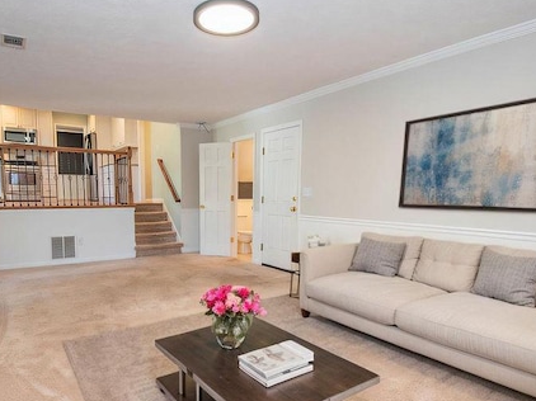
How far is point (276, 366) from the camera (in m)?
1.633
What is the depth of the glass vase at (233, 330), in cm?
178.7
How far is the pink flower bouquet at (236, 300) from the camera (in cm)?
174.1
